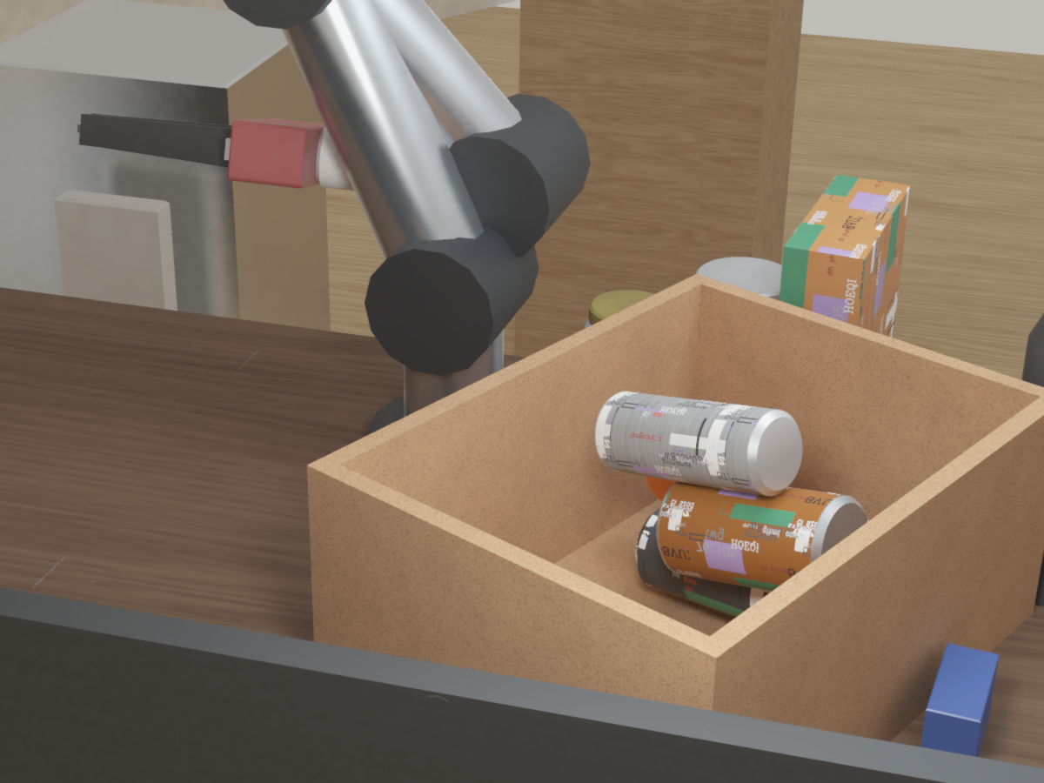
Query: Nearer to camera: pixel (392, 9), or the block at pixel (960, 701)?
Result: the block at pixel (960, 701)
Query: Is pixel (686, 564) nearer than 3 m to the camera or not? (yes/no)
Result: yes
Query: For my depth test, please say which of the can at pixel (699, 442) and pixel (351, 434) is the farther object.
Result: pixel (351, 434)
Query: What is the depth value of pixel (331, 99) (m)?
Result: 1.33 m
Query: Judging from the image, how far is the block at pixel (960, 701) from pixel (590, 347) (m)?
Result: 0.35 m
